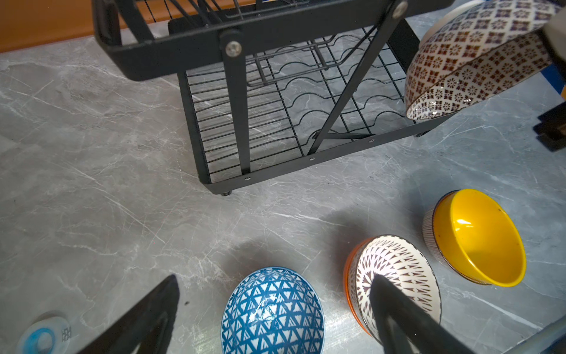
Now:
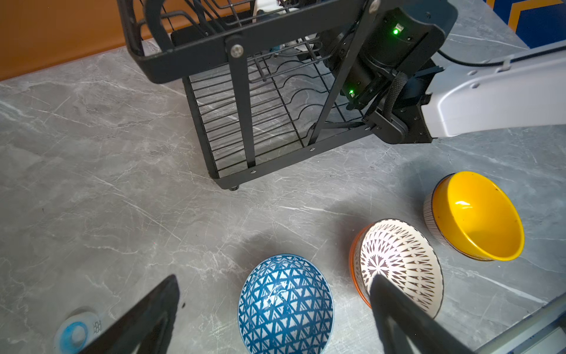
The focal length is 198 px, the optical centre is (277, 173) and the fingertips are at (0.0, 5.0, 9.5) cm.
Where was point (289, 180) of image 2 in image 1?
[284, 185]
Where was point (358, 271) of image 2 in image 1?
[353, 289]
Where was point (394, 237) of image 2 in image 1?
[391, 254]
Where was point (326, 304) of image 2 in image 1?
[316, 322]
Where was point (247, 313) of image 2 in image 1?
[232, 328]
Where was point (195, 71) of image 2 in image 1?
[182, 68]
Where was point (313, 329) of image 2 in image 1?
[301, 348]
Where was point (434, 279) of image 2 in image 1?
[431, 302]
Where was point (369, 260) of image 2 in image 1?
[364, 276]
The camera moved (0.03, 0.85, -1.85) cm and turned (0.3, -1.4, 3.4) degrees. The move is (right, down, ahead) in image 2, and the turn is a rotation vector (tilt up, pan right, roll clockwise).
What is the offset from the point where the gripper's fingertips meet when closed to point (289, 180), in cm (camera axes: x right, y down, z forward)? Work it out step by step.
Same point in image 1: (284, 185)
Lens distortion: small
Without the rotation = (284, 185) rotated by (-0.3, 1.4, -3.4) degrees = (290, 185)
Shift in y = 185 − 180 = 5 px, too small to triangulate
Depth ≈ 34.4 cm
Right of the camera = (x − centre x) × depth / focal length = (289 − 277) × 34.4 / 198 = 2.1 cm
Down from the camera = (y − centre y) × depth / focal length = (180 − 173) × 34.4 / 198 = 1.2 cm
Offset = (right, down, depth) − fingertips = (2.1, 1.2, 34.4) − (0.0, 5.0, 9.5) = (2.1, -3.8, 24.9) cm
Between the fingers? no
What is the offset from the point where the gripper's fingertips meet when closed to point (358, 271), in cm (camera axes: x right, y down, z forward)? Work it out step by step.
Same point in image 1: (353, 289)
Lens distortion: small, but non-square pixels can throw off triangulation
Depth ≈ 23.2 cm
Right of the camera ≈ 9.6 cm
Down from the camera ≈ 10.8 cm
Offset = (right, down, depth) − fingertips = (9.6, 10.8, 23.2) − (0.0, 5.0, 9.5) = (9.6, 5.8, 13.7) cm
Between the fingers? no
